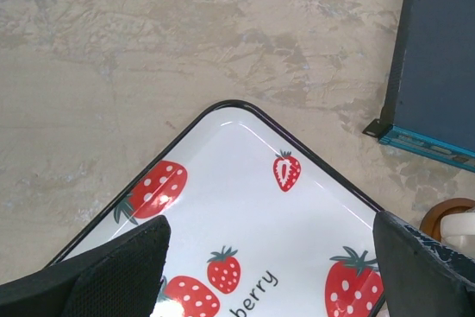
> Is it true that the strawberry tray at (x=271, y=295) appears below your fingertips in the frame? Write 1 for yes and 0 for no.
1
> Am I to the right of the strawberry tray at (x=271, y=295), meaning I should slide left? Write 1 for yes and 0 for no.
1
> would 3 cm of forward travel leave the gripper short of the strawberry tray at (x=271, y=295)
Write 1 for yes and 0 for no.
1
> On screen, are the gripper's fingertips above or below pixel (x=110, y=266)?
above
